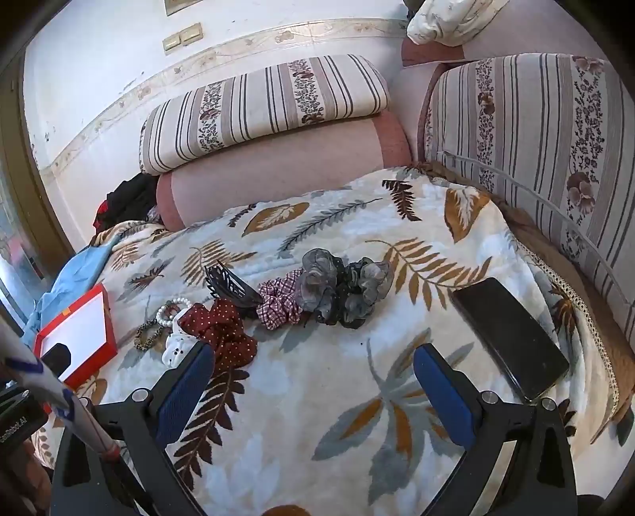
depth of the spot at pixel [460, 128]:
41 cm.
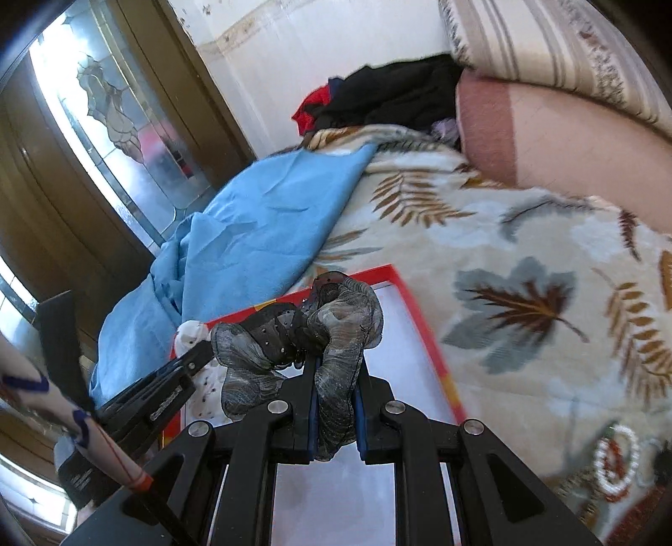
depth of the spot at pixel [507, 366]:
17 cm.
